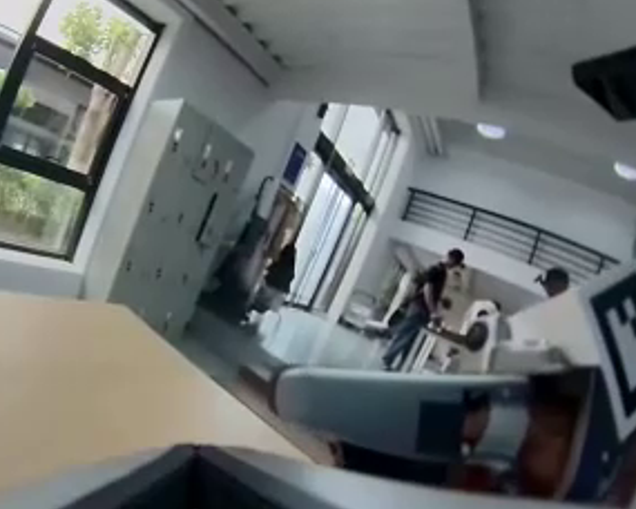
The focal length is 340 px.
Determine the distance from the surface at (99, 280) to the surface at (18, 454).
Answer:
6.9 feet
Determine the distance from the surface at (286, 219) to the surface at (204, 68).
Answer:
5.5 feet
Determine the distance from the surface at (128, 112) to the surface at (206, 324).
Answer:
6.7 feet
depth from camera for the surface at (128, 112)
Answer:
7.3 feet
Quick one: the surface at (99, 280) nearer the lens than the surface at (286, 219)? (Y/N)
Answer:
Y
